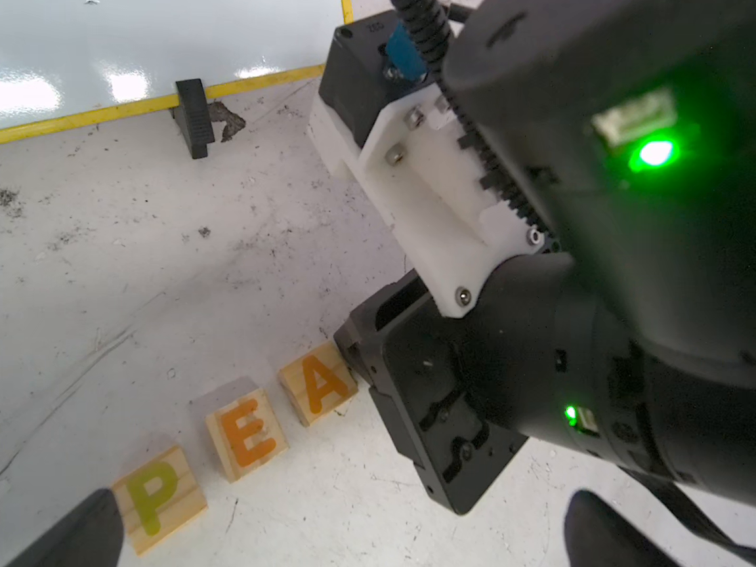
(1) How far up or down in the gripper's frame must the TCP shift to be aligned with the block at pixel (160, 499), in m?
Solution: 0.08 m down
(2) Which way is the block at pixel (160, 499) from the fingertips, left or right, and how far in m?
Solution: 0.08 m to the left
